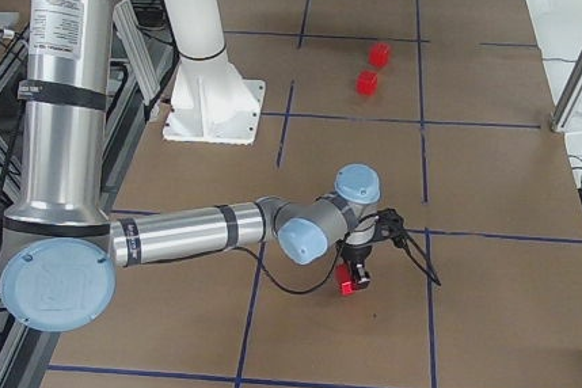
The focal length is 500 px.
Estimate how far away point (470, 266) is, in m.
1.183
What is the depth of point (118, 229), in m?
0.755
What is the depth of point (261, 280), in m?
1.158
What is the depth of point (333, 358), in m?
1.049
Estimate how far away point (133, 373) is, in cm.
103.1
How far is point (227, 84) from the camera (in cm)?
137.0
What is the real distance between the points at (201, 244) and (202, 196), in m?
0.501
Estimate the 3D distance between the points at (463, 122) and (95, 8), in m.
1.118
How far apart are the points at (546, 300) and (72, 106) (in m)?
0.996
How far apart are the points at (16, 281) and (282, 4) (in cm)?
156.6
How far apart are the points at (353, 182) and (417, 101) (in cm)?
78.7
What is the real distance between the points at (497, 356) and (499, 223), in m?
0.359
